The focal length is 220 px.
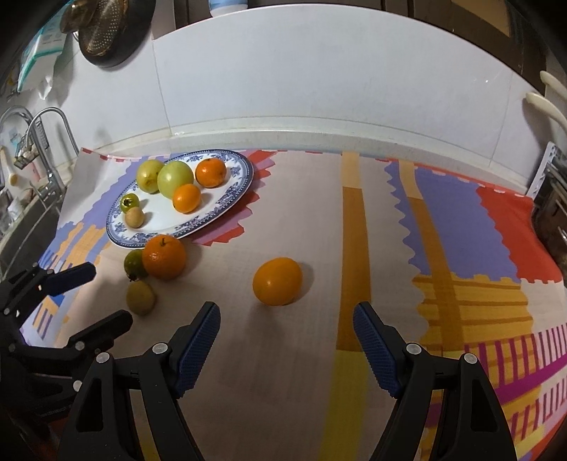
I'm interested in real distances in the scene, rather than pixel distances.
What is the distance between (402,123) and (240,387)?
363 millimetres

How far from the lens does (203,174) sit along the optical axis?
0.249 meters

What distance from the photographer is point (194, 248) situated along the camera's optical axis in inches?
7.90

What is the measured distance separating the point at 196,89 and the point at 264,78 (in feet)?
0.382

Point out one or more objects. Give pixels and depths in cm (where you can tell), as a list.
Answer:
- perforated metal strainer (103, 25)
- sink (25, 227)
- blue-green package (42, 46)
- colourful mat (442, 220): 21.5 cm
- curved metal faucet (68, 129)
- white tiled wall (319, 71): 22.6 cm

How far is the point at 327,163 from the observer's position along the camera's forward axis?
0.289 metres

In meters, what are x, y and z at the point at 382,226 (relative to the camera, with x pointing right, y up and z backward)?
(0.099, 0.018, -0.211)

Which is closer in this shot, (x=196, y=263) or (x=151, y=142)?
(x=196, y=263)

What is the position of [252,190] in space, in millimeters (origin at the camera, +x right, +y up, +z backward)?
(-42, 65, -260)

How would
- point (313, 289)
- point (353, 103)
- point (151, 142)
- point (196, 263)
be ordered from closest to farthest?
point (313, 289) < point (196, 263) < point (353, 103) < point (151, 142)

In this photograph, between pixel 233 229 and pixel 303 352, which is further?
pixel 233 229

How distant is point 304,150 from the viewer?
31.0 centimetres

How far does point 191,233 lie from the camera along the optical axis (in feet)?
0.703

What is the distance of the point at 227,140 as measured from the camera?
0.318 meters

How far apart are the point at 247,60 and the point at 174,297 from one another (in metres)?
0.314

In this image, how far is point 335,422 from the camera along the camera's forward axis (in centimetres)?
9.9

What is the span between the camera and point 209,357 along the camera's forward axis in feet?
0.431

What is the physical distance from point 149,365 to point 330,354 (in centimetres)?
11.2
